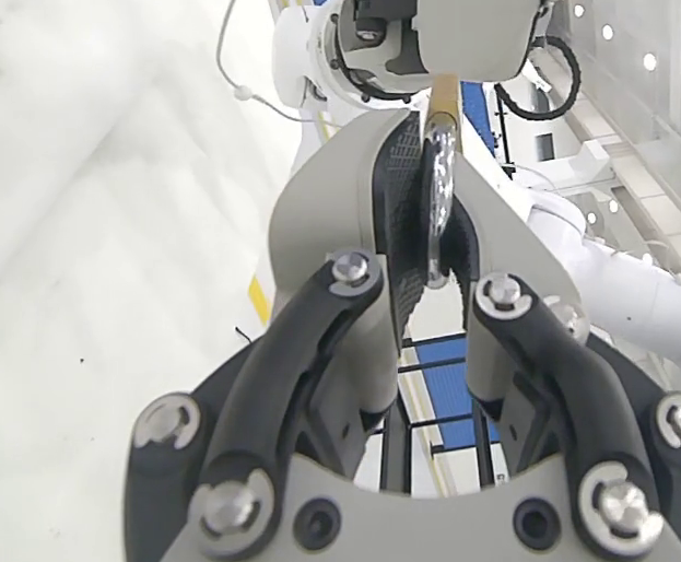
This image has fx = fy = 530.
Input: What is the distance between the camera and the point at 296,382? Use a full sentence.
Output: The distance from the camera to the point at 296,382 is 3.2 inches.
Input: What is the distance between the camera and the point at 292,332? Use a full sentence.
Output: The distance from the camera to the point at 292,332 is 3.4 inches.
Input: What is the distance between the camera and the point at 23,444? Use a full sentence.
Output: The distance from the camera to the point at 23,444 is 9.8 inches.
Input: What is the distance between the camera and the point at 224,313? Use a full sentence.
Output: The distance from the camera to the point at 224,313 is 17.3 inches.
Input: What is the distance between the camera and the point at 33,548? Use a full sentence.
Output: The distance from the camera to the point at 33,548 is 9.9 inches.
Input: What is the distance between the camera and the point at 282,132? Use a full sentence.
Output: The distance from the camera to the point at 282,132 is 24.1 inches.
